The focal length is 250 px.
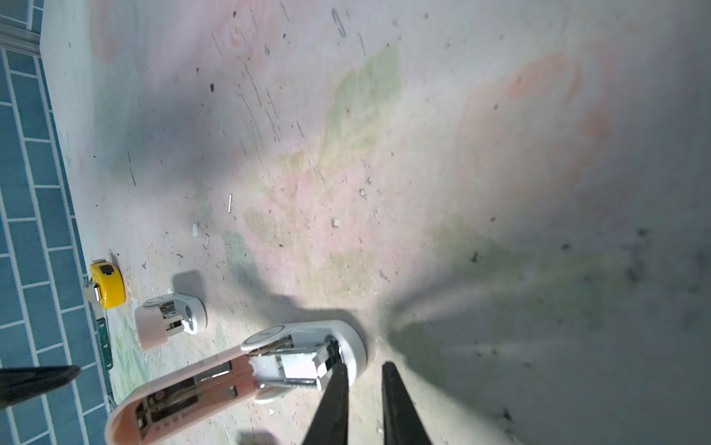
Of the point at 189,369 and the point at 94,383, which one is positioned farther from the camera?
the point at 94,383

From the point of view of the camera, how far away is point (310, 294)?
129 mm

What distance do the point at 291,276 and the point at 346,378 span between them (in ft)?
0.213

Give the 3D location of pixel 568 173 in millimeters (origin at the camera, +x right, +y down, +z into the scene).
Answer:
(54, -14, 65)

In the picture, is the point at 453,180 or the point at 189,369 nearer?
the point at 453,180

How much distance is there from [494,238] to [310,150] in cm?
8.4

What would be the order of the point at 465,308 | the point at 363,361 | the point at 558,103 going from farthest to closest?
1. the point at 363,361
2. the point at 465,308
3. the point at 558,103

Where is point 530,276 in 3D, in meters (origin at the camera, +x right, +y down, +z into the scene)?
(0.049, 0.012, 0.073)

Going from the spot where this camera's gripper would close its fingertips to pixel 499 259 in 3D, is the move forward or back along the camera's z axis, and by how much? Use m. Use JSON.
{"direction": "back", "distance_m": 0.017}

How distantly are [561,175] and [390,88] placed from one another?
0.059m

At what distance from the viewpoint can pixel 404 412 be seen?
0.070 metres

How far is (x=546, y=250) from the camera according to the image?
0.070 m

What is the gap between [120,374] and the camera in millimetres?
470

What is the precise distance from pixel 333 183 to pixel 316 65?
0.048 meters

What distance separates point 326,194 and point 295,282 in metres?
0.050

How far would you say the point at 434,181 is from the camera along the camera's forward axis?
8.5cm

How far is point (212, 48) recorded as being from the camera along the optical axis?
151 millimetres

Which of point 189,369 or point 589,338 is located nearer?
point 589,338

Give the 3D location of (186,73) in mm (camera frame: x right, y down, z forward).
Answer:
(-121, -103, 173)

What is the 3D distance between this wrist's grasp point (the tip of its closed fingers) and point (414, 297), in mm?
35

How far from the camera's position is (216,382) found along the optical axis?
119 mm

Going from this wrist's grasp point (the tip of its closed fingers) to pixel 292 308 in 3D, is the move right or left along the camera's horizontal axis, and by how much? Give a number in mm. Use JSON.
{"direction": "left", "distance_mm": 37}

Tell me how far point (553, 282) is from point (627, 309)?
16 millimetres

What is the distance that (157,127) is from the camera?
21.3 centimetres

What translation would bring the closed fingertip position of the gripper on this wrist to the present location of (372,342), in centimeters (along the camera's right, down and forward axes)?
(0.6, -0.5, 1.5)

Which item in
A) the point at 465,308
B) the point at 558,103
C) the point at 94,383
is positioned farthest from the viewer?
the point at 94,383

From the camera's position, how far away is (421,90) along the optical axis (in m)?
0.084
